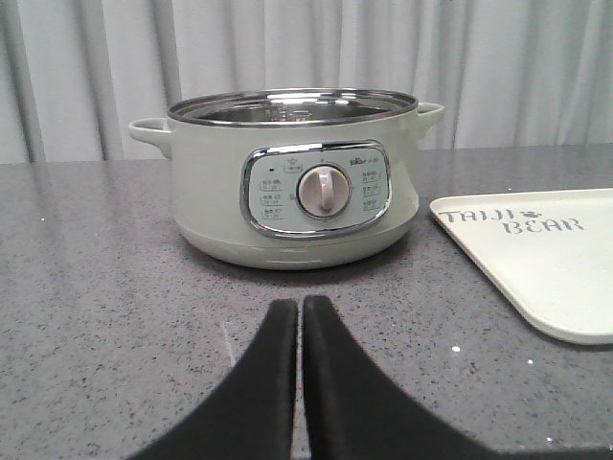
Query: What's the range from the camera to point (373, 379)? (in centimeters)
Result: Maybe 8.0 centimeters.
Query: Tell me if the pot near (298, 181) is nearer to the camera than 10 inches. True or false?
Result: False
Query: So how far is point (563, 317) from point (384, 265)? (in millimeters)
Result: My estimate is 143 millimeters.
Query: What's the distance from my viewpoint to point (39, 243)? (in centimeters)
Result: 50.1 centimeters.
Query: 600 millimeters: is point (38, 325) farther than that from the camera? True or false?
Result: False
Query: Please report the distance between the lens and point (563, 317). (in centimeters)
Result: The depth is 32.9 centimeters.
